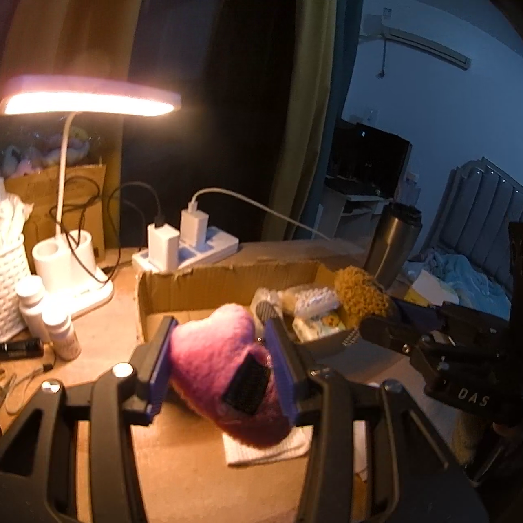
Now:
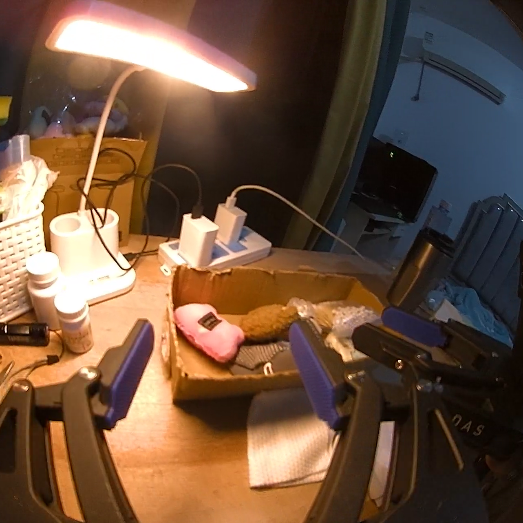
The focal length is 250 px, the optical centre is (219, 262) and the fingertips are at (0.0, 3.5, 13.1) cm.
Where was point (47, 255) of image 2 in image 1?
[32, 278]
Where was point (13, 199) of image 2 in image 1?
out of view
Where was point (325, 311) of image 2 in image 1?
[290, 296]
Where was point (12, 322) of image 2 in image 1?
[10, 341]
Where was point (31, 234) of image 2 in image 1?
[17, 261]
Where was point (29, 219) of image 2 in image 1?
[13, 250]
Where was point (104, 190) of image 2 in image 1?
[76, 213]
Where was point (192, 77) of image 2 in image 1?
[125, 110]
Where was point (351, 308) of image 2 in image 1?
[314, 291]
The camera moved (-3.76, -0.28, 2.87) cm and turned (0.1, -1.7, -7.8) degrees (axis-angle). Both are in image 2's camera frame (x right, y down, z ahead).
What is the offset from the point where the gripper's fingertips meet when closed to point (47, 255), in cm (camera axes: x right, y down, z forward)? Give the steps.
In image 1: (32, 278)
Lens distortion: too large to triangulate
Depth ≈ 19.9 cm
Right of the camera ≈ -16.6 cm
Down from the camera ≈ -0.6 cm
From the fingertips = (right, down, depth) - fingertips = (-16.6, -0.6, 19.9) - (0.0, 3.5, 13.1) = (-16.6, -4.1, 6.8) cm
If I closed now, would that point be between the fingertips? no
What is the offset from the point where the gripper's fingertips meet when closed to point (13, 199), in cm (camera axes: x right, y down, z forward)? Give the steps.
In image 1: out of view, so can't triangulate
Depth ≈ 17.2 cm
Right of the camera ≈ -19.7 cm
Down from the camera ≈ -6.0 cm
From the fingertips = (right, down, depth) - fingertips = (-19.7, -6.0, 17.2) - (0.0, 3.5, 13.1) = (-19.7, -9.5, 4.1) cm
If I closed now, would that point be between the fingertips? no
